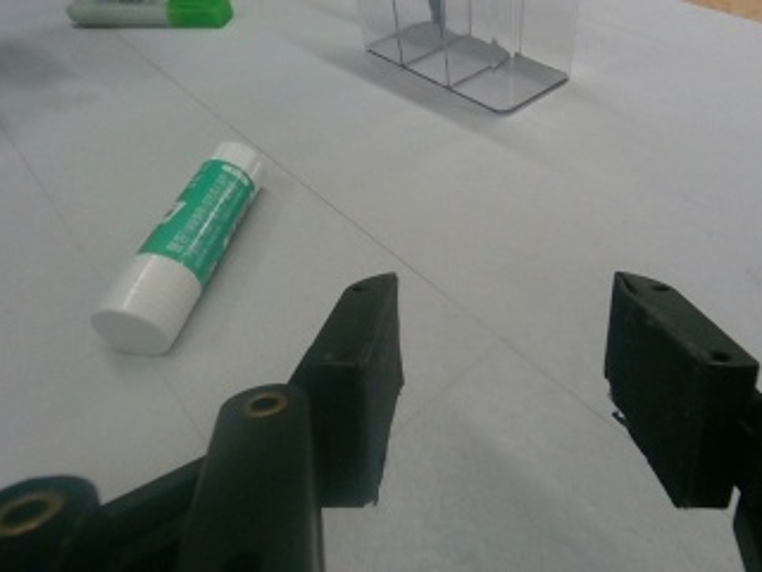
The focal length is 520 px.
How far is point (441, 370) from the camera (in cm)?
17.2
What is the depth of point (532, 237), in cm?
21.2
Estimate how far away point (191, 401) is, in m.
0.169
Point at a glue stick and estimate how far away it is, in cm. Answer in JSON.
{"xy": [139, 318], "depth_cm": 16.5}
